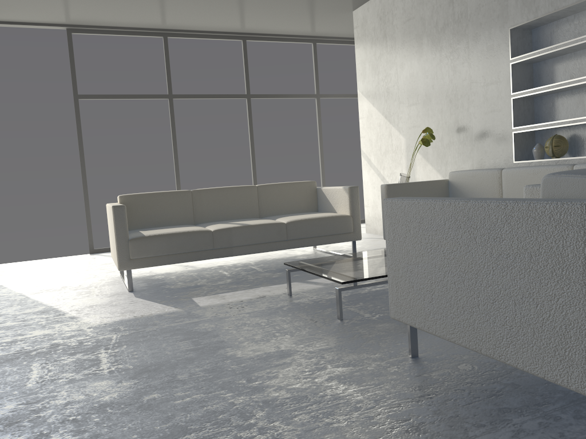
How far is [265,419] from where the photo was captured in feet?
4.80

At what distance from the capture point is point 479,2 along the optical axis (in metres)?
3.95

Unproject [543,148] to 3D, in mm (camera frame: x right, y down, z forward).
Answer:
(1823, -518, 3687)

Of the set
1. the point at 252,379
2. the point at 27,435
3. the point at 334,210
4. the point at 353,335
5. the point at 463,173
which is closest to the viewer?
the point at 27,435

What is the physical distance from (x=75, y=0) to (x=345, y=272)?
13.0 ft

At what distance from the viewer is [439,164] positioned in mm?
4572

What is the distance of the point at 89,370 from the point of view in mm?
1978

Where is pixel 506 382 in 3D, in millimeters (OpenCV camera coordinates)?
(673, 514, 1603)

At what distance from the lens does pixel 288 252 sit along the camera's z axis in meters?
4.76

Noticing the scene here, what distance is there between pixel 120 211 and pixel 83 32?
3164 mm

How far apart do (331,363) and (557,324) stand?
88 cm

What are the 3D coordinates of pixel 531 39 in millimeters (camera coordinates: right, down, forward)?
(1782, -1345, 3794)

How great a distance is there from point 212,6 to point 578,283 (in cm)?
492

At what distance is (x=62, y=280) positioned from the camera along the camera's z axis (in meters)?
4.06

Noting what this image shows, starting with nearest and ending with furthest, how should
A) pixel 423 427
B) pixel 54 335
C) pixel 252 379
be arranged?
1. pixel 423 427
2. pixel 252 379
3. pixel 54 335

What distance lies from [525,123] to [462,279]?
2.81 meters

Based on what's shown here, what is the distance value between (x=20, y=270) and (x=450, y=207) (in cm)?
457

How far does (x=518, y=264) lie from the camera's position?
1.27 metres

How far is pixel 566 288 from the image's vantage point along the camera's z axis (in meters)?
1.15

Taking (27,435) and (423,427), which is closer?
(423,427)

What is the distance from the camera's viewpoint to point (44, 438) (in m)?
1.45

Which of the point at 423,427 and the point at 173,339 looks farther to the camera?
the point at 173,339

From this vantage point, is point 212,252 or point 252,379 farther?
point 212,252
